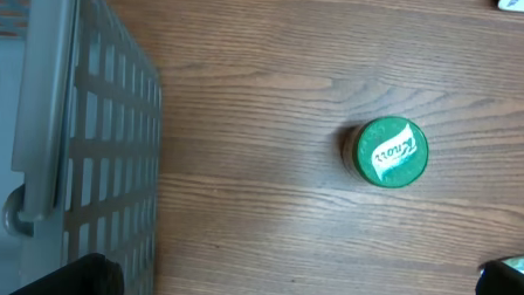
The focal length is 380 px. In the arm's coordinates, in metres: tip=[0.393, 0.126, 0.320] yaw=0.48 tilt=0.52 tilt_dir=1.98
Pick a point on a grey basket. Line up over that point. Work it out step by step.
Grey basket: pixel (40, 89)
Spot straight below the gripper: (280, 191)
Error right in the picture ≈ -0.097 m
Error up in the picture ≈ 0.058 m
Picture right, in the arm's axes = (cos(yaw), sin(yaw)) = (cos(0.48), sin(0.48)) = (0.887, 0.462)
Picture up, in the arm's axes = (-sin(yaw), cos(yaw)) = (-0.462, 0.887)
Move = error right * picture right + error up * picture up = -0.097 * (0.887, 0.462) + 0.058 * (-0.462, 0.887) = (-0.113, 0.007) m
New position = tip + move = (0.393, 0.126) + (-0.113, 0.007) = (0.280, 0.133) m
Distance to move = sqrt((-0.113)^2 + 0.007^2) = 0.113 m
Lined up to begin with (within 0.02 m)? 0.113 >= 0.02, so no
